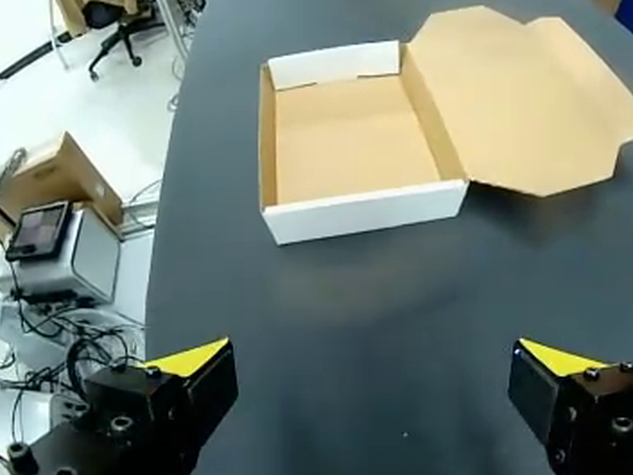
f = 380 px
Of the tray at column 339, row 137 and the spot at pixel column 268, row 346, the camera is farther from the tray at column 339, row 137.
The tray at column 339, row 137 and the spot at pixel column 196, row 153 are 14.5 cm apart.
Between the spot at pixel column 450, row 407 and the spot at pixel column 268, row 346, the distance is 12.5 cm.
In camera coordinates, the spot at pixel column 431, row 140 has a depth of 30.5 cm.
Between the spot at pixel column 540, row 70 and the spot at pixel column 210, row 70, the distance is 38.5 cm.
